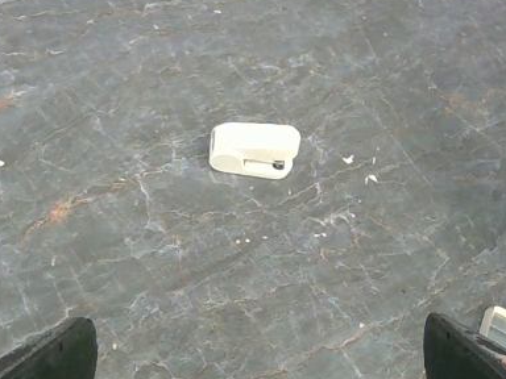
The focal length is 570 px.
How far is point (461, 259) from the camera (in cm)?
45.9
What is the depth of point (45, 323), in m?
0.365
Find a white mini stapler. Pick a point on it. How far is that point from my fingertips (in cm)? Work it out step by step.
Where the fingertips would meet: pixel (257, 328), depth ~ 14.9 cm
White mini stapler: pixel (253, 149), depth ~ 42.0 cm
Forward = object depth - fingertip depth = 42.0 - 14.9 = 27.1 cm
Right of the fingertips ~ -0.6 cm
Down from the fingertips ~ -9.8 cm
Straight-line distance = sqrt(forward**2 + right**2 + down**2) = sqrt(27.1**2 + (-0.6)**2 + (-9.8)**2) = 28.8 cm
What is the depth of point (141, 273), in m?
0.393
